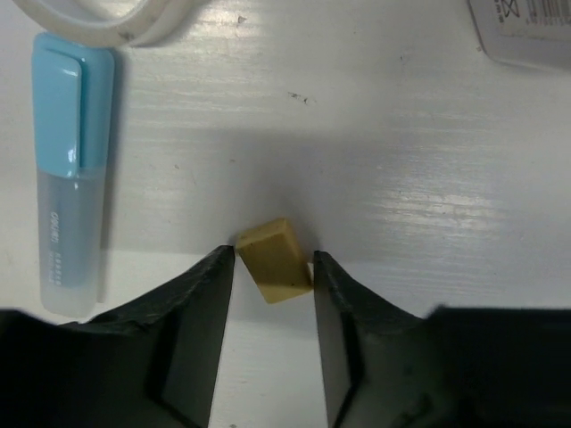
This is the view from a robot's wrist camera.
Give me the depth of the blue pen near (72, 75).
The depth is 0.107 metres.
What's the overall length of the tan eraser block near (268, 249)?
My estimate is 0.034 metres.
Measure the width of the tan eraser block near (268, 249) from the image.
Looks like 0.023 metres.
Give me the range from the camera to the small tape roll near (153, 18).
About 0.097 metres.
